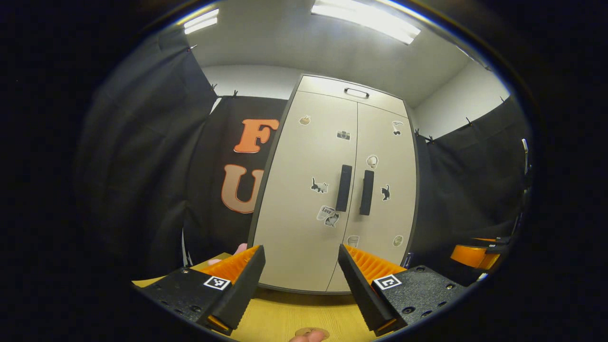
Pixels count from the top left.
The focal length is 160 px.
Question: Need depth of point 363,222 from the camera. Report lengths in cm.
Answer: 40.7 centimetres, roughly.

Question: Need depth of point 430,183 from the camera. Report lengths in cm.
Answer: 87.9 centimetres, roughly.

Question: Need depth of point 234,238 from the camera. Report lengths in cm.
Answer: 82.8 centimetres, roughly.

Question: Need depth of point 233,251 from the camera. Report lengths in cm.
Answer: 81.0 centimetres, roughly.

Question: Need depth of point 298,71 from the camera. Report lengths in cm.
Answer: 143.3 centimetres, roughly.

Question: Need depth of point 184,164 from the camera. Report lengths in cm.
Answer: 75.1 centimetres, roughly.

